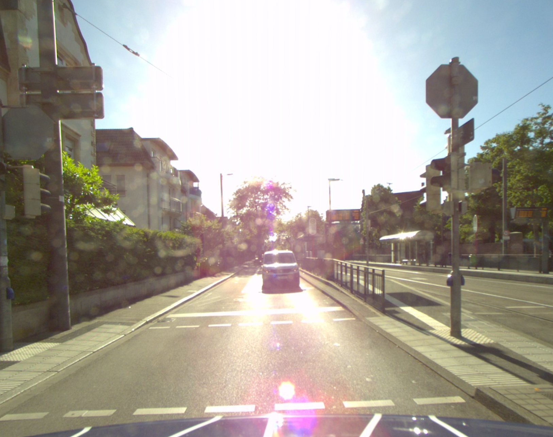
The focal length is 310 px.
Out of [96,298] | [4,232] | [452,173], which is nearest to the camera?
[452,173]

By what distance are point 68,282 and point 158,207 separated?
19415 mm

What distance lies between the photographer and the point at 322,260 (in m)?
16.5

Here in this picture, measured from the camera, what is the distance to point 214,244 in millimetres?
28165

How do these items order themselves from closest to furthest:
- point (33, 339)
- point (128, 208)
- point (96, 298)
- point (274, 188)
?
1. point (33, 339)
2. point (96, 298)
3. point (128, 208)
4. point (274, 188)

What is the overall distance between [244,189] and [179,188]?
26.9 meters

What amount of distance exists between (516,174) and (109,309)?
40865mm

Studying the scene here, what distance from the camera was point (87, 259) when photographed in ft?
24.2

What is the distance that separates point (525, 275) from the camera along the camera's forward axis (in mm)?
14263

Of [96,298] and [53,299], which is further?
[96,298]

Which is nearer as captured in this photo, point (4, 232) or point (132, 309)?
point (4, 232)

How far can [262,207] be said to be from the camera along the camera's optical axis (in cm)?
6345

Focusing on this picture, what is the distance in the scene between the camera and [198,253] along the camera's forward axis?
1896 cm

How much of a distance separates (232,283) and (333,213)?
8.06 metres

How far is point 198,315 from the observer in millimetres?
8670

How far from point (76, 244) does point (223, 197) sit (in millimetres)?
24711

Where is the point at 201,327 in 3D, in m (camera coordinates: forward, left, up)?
(7.21, 1.82, -2.63)

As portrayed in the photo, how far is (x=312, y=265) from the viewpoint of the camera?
19411 mm

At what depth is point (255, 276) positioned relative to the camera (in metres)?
23.6

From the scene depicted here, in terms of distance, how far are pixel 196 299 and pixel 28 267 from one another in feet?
23.3

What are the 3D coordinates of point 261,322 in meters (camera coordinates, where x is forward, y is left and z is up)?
(7.38, 0.38, -2.58)

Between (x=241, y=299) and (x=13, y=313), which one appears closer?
(x=13, y=313)

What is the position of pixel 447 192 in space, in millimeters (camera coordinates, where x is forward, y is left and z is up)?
(4978, -2676, 382)
